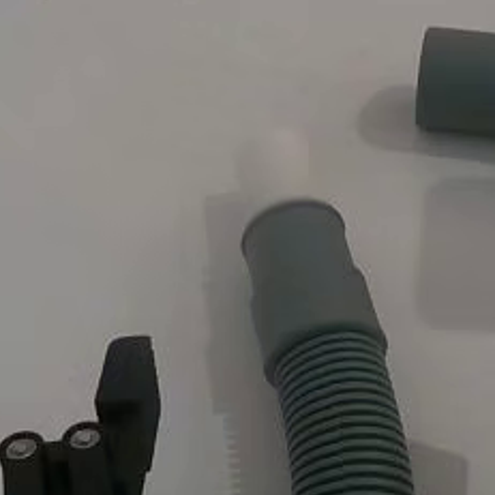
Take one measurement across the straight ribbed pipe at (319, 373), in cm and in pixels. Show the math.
Actual span ≈ 2.2 cm
Edge pixels: (271, 383), (387, 360)
Span in the image = sqrt((387 - 271)^2 + (383 - 360)^2) = 118 px
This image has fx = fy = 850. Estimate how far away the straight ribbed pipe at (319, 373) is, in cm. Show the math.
Depth = focal length * actual span / span in the image = 850 * 2.2 / 118 = 15.8 cm
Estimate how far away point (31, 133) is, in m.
0.201
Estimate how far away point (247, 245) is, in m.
0.169
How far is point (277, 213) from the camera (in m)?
0.170
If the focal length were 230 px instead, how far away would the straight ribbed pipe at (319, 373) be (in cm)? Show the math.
Depth = focal length * actual span / span in the image = 230 * 2.2 / 118 = 4.3 cm
